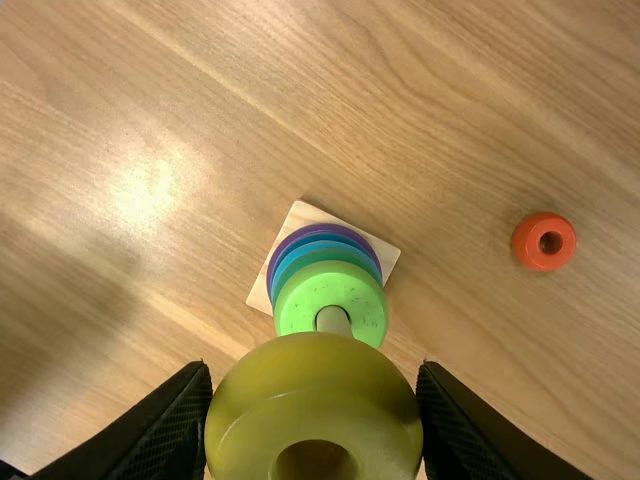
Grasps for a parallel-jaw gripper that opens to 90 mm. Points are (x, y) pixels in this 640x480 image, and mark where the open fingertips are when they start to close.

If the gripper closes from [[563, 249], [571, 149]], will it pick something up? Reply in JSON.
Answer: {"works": false, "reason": "finger_hits_object"}

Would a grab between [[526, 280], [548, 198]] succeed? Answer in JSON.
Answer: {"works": true}

